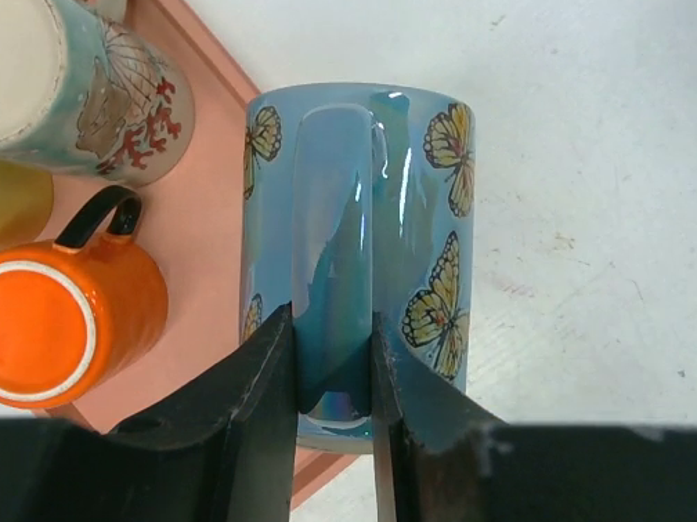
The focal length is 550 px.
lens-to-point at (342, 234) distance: 12.4 cm.
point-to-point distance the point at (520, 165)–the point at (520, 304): 9.4 cm.
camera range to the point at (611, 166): 36.1 cm.
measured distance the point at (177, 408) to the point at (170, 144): 26.4 cm.
